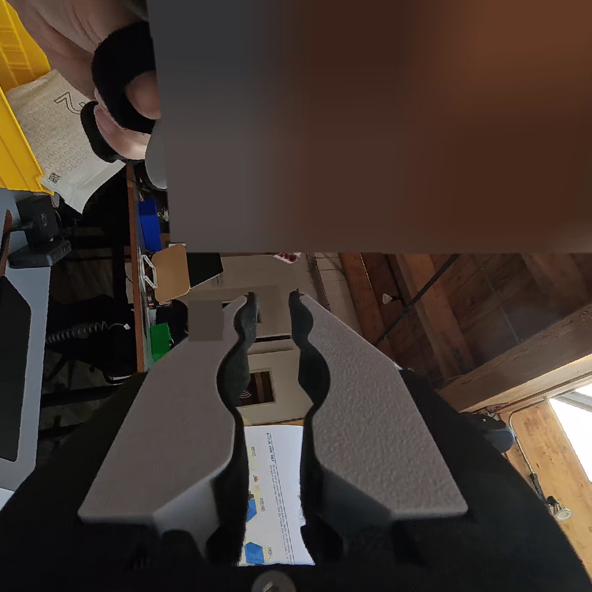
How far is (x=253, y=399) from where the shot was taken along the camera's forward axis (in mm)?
4846

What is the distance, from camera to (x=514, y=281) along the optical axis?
3039 mm

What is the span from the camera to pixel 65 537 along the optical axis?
0.06 m

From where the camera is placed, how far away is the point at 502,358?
2457 millimetres

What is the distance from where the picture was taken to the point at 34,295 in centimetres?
65.3

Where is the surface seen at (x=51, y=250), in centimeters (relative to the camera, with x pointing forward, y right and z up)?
(60.1, -39.3, 6.8)

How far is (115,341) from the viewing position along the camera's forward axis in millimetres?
1824

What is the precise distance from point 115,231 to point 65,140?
1.98m

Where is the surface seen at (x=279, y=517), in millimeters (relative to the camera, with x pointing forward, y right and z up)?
(509, -26, -314)

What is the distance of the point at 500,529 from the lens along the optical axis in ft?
0.20

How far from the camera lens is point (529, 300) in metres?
2.92

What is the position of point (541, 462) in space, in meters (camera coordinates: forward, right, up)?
(3.104, 1.993, -1.381)

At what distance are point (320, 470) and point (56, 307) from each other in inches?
112.47

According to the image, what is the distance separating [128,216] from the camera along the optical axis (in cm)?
235.8
